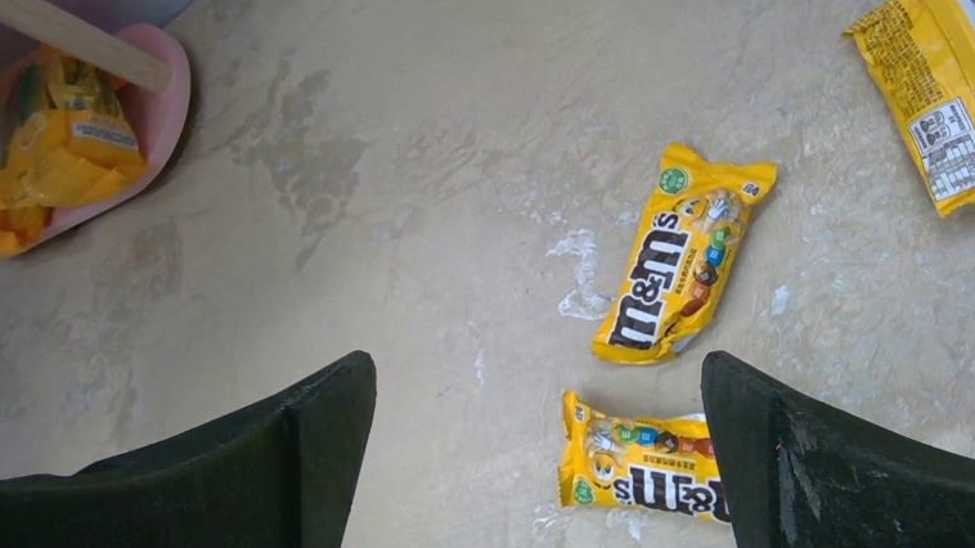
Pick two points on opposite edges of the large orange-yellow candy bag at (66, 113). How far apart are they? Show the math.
Actual size ≈ 12.5 cm
Edge pixels: (66, 55), (66, 205)
Size in the image = 205 - 55 = 150 px
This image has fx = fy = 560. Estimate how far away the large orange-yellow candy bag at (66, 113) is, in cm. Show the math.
Distance from the camera = focal length × actual size / size in the image = 560 × 12.5 / 150 = 46.7 cm
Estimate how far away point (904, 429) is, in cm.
26.7
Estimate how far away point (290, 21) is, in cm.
49.9
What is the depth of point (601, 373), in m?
0.334
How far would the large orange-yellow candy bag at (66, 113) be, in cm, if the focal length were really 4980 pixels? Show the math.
Distance from the camera = focal length × actual size / size in the image = 4980 × 12.5 / 150 = 415.0 cm
